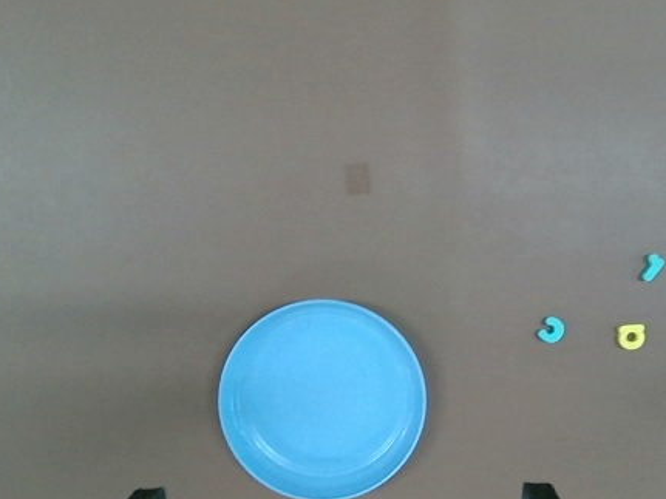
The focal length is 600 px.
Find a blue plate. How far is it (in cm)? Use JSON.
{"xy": [322, 399], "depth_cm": 58.9}
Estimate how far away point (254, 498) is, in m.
0.602
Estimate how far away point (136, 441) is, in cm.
59.5
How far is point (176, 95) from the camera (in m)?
0.568
